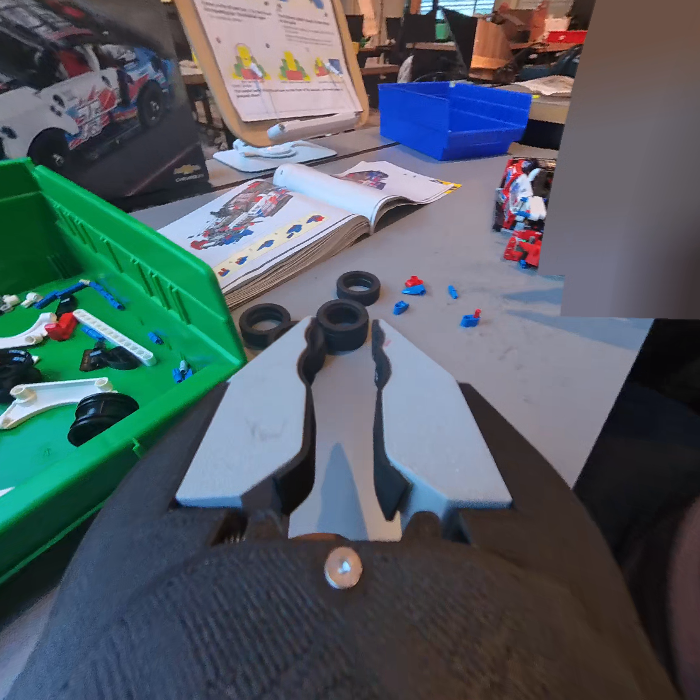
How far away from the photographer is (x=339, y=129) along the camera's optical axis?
0.60 meters

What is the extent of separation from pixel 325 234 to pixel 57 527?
0.997 feet

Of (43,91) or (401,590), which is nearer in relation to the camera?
(401,590)

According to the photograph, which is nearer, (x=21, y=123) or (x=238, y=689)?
(x=238, y=689)

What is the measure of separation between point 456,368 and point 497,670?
8.44 inches

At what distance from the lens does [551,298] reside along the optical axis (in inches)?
12.31

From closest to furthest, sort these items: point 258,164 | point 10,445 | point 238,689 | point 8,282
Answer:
point 238,689 → point 10,445 → point 8,282 → point 258,164

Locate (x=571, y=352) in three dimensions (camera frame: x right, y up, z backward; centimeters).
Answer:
(18.3, -0.1, -25.8)

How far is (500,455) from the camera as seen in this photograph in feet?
0.24

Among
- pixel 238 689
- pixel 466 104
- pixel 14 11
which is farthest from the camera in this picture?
pixel 466 104

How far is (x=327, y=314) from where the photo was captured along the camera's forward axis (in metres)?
0.26

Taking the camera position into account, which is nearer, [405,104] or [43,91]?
[43,91]

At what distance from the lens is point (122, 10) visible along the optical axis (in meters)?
0.38

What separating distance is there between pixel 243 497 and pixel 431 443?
0.04 meters

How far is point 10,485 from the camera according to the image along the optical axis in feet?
0.56

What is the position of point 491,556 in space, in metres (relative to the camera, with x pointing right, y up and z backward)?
(0.023, -0.034, -0.052)

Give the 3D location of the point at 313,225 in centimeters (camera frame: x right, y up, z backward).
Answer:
(-4.1, 14.1, -34.7)

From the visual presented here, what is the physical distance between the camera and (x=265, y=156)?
636 mm

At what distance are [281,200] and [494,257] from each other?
271 mm

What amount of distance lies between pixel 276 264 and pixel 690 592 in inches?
14.58

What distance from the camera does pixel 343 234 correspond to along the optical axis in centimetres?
35.9

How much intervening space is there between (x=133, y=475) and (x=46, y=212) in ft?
1.16

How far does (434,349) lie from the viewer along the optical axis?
258 millimetres
